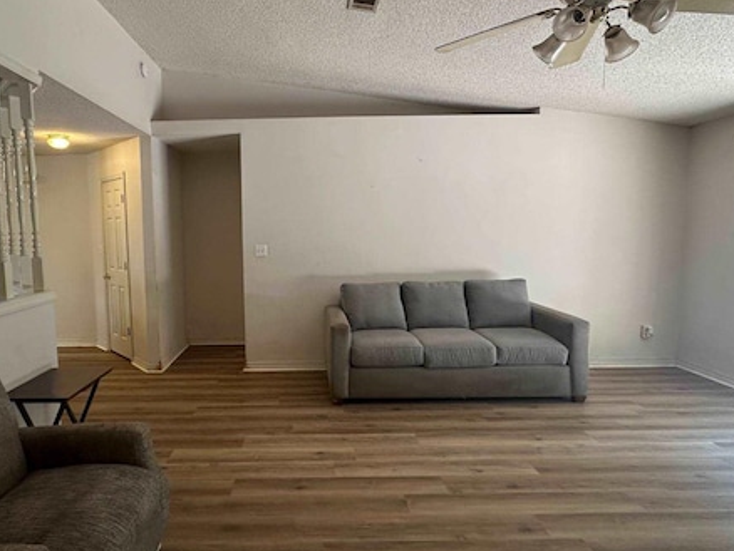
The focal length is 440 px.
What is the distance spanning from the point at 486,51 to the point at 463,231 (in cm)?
171

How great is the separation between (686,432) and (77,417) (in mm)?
4285

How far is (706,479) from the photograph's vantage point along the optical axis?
279 centimetres

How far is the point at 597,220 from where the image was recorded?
15.3ft

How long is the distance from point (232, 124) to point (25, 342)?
272 centimetres

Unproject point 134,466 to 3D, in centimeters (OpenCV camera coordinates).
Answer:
(-96, 78, 169)

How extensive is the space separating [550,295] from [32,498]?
4.44 m

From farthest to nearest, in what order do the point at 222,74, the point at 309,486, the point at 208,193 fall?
the point at 208,193 → the point at 222,74 → the point at 309,486

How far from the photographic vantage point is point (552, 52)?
6.89 feet

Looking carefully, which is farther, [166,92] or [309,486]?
[166,92]

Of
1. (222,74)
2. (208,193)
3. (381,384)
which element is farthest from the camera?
(208,193)

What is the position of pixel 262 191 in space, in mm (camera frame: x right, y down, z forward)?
(-1059, -830, 4206)

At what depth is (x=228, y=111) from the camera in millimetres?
4436

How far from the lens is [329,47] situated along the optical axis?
136 inches

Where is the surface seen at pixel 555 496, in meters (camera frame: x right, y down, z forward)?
(0.95, 1.15, 2.51)

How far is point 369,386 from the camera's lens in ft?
11.8

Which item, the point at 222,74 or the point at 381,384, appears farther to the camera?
the point at 222,74

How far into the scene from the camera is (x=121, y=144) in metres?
4.17

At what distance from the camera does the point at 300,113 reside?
4552mm

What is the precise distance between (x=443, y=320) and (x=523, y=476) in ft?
5.53

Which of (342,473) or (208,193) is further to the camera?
(208,193)

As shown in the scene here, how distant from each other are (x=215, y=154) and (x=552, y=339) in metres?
4.03

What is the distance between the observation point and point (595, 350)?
4827mm
